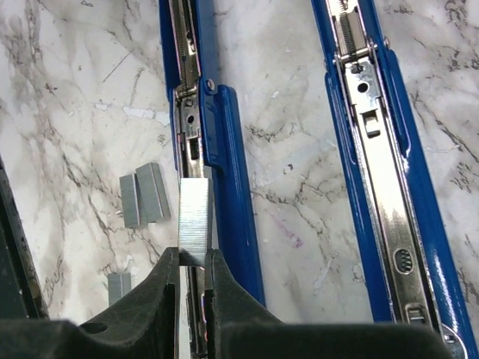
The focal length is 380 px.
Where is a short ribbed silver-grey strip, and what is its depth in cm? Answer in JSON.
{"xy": [196, 195], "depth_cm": 14.9}
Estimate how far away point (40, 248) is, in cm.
28.4
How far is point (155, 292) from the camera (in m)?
0.097
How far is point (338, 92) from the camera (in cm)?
15.8
